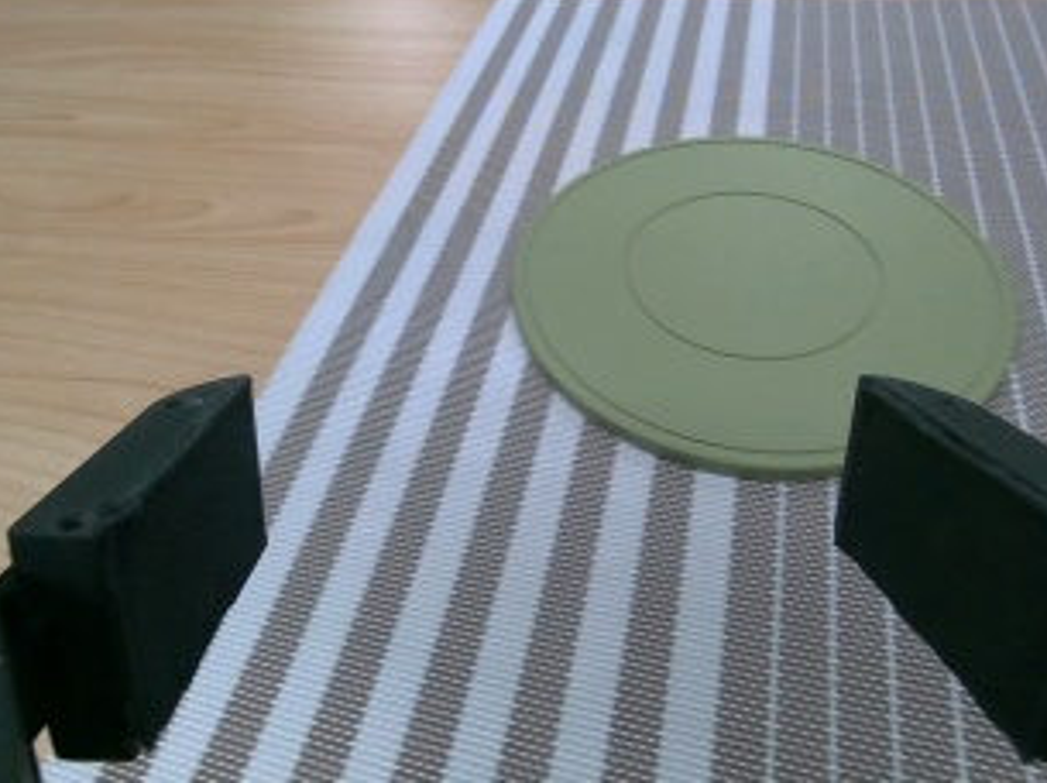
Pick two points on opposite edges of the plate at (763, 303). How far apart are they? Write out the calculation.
Actual size ≈ 15.6 cm
Edges: (516, 309), (1014, 309)
Size in pixels = 1014 - 516 = 498 px
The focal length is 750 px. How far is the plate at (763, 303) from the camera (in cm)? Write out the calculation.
Depth = focal length × actual size / size in pixels = 750 × 15.6 / 498 = 23.5 cm
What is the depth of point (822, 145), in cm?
30.2
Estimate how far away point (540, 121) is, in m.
0.336
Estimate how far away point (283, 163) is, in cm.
33.6
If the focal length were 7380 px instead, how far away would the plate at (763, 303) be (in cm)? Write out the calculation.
Depth = focal length × actual size / size in pixels = 7380 × 15.6 / 498 = 231.2 cm
